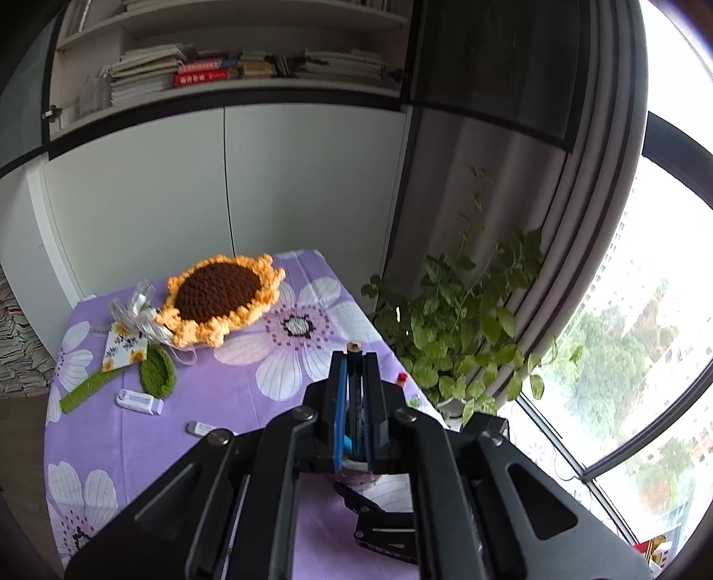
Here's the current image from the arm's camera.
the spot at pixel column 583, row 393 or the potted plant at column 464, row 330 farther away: The spot at pixel column 583, row 393.
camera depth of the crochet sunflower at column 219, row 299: 33.0 cm.
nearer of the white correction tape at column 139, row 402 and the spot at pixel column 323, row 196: The white correction tape at column 139, row 402.
